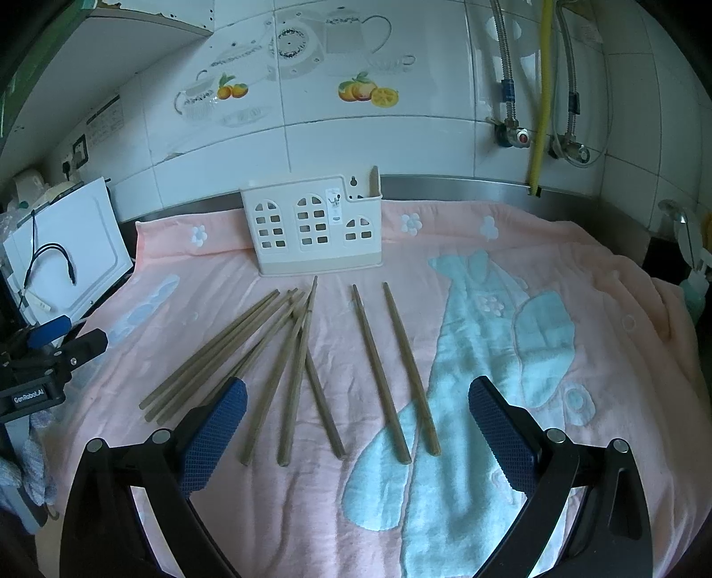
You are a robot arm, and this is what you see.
Q: If you stretched a string from the spot at pixel (418, 334) straight to the spot at pixel (133, 350), how long would it be? Use m.
A: 0.375 m.
Q: Guess how far the spot at pixel (133, 350) is from the lens. Use m.
A: 0.284 m.
Q: Is the spot at pixel (383, 102) nearer the camera than the spot at pixel (418, 334) is? Answer yes or no.
A: No.
Q: Estimate the camera's range to the spot at pixel (170, 282). Use m.
A: 0.431 m.
Q: Tell me how far into the scene the spot at pixel (183, 363) sits, measured from the camera. Use m.
A: 0.267 m.
Q: the depth at the spot at pixel (353, 71)? Use m.
A: 0.332 m.
Q: What depth would a depth sensor at the camera report for the spot at pixel (547, 466)? Use m.
A: 0.049 m.
